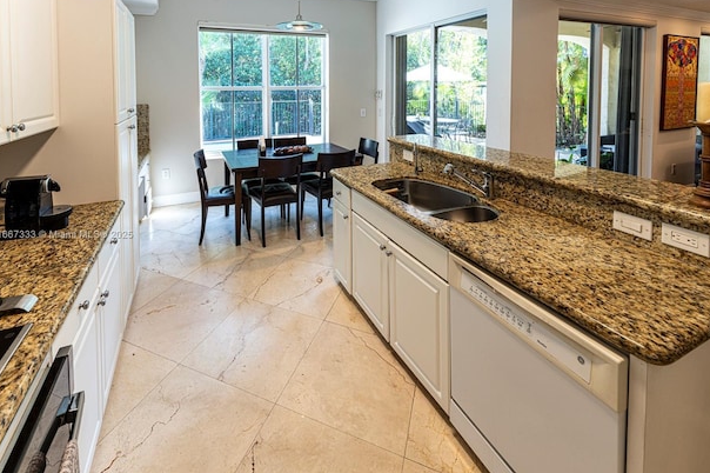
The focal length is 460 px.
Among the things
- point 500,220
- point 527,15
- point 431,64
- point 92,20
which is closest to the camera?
point 500,220

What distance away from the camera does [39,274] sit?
1639 mm

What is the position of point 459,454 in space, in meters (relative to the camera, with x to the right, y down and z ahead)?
(0.42, 0.88, 1.87)

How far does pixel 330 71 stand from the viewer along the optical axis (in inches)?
274

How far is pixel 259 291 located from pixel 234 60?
4.18 m

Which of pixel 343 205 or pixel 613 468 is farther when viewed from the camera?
pixel 343 205

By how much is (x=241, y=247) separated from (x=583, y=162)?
14.2ft

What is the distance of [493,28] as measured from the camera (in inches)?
194

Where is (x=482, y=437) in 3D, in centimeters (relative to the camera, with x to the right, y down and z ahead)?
(47, 74, 172)

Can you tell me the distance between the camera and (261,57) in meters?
6.58

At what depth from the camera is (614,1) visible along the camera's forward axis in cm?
536

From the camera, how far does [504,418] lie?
156cm

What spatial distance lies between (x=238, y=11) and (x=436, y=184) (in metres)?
4.70

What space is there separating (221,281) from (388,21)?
16.3 ft

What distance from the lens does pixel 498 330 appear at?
1.53 m

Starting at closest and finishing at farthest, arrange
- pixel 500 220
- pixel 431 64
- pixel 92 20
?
1. pixel 500 220
2. pixel 92 20
3. pixel 431 64

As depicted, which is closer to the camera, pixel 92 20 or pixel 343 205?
pixel 92 20

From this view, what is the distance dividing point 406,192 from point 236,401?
5.46ft

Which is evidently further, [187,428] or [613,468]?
[187,428]

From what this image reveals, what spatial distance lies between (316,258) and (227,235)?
1.20 meters

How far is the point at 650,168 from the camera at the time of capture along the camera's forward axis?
20.3 feet

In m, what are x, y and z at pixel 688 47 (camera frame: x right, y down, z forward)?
(4.45, -2.52, 6.16)

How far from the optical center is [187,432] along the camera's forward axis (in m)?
2.03
